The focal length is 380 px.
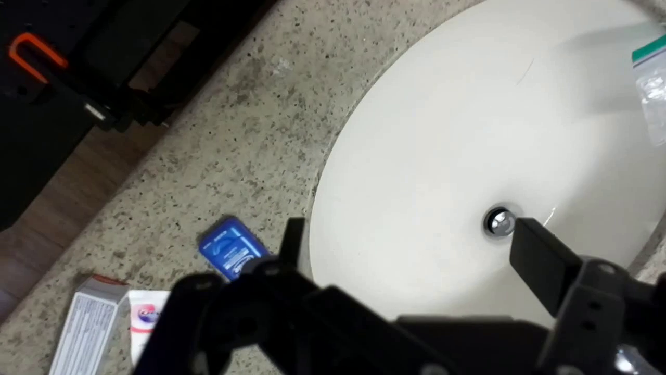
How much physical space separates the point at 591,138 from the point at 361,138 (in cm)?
31.4

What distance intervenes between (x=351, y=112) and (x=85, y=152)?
3.579 feet

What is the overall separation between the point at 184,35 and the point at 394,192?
34.99 inches

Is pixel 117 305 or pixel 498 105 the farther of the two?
pixel 498 105

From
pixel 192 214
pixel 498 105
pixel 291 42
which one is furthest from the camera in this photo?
pixel 498 105

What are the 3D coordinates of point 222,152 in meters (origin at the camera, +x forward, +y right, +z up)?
(0.321, -0.095, 0.030)

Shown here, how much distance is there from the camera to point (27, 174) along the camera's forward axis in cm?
37.6

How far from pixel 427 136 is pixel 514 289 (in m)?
0.282

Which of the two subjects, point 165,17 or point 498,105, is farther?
point 498,105

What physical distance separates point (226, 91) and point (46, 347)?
28.4 cm

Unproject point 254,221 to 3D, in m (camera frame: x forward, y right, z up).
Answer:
(0.340, -0.073, -0.029)

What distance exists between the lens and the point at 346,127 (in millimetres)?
340

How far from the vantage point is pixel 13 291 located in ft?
3.944

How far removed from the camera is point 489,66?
0.348 m

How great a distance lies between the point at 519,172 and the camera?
49.4 cm

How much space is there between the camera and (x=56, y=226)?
1170mm

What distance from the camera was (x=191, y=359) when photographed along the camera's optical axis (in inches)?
3.17

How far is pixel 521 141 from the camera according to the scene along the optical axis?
0.452 meters

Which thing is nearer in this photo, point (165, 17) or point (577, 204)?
point (165, 17)

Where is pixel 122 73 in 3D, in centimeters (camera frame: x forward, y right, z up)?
(37.1, -20.8, 11.1)

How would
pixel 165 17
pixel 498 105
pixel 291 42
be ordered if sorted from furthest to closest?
pixel 498 105 > pixel 165 17 > pixel 291 42

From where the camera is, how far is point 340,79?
12.55 inches

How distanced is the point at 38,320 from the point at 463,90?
0.433 metres
